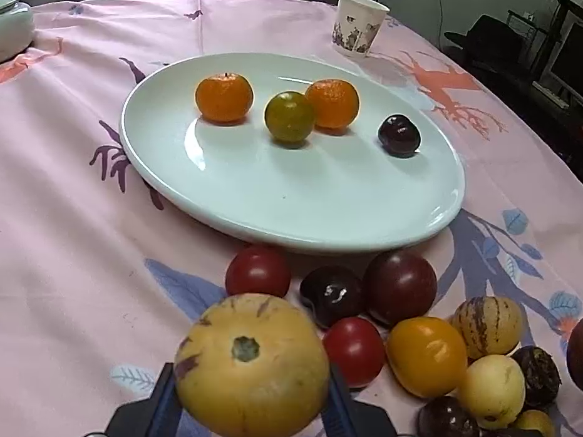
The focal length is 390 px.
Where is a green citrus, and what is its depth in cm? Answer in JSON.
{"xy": [290, 118], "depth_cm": 25.8}
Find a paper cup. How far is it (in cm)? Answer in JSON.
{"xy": [359, 24], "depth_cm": 41.1}
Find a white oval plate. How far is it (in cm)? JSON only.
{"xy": [312, 215], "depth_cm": 23.6}
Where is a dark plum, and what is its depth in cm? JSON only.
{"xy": [398, 134], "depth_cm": 28.0}
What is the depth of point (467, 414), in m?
0.146
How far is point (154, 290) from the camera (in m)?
0.191
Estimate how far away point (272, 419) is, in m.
0.098
